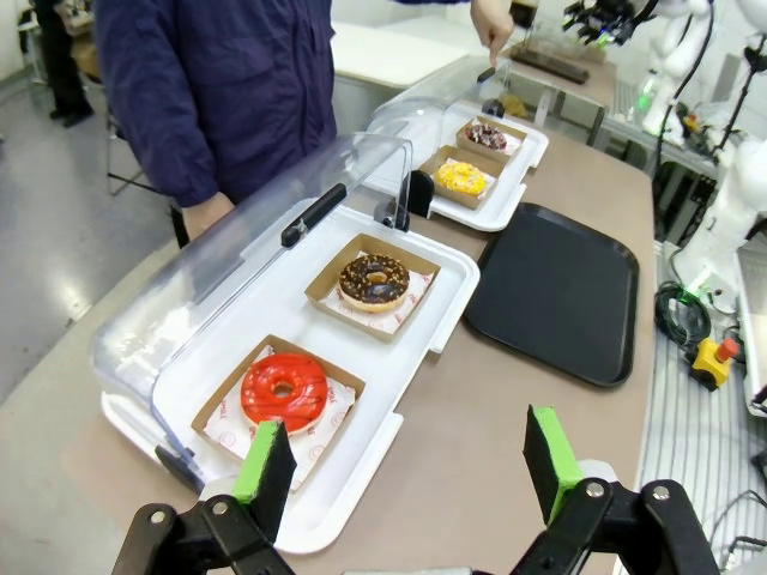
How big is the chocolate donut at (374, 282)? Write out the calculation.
Actual span ≈ 8.9 cm
Opposite edges: (339, 283), (408, 283)
Span in pixels = 408 − 339 = 69 px
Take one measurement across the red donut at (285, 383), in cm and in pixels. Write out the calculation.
Actual span ≈ 9.2 cm
Opposite edges: (243, 378), (325, 402)
Span in pixels = √((325 − 243)² + (402 − 378)²) = 85 px
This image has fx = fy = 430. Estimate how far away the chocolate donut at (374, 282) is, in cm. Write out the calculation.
Distance = focal length × actual span / span in pixels = 430 × 8.9 / 69 = 55.5 cm
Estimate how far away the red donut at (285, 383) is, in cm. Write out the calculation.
Distance = focal length × actual span / span in pixels = 430 × 9.2 / 85 = 46.5 cm
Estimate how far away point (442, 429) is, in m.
0.46
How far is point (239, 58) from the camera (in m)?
0.55
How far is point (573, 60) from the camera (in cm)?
219.2
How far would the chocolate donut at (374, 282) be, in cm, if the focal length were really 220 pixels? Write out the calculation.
Distance = focal length × actual span / span in pixels = 220 × 8.9 / 69 = 28.4 cm
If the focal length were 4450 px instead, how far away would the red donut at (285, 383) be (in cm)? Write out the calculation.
Distance = focal length × actual span / span in pixels = 4450 × 9.2 / 85 = 481.6 cm
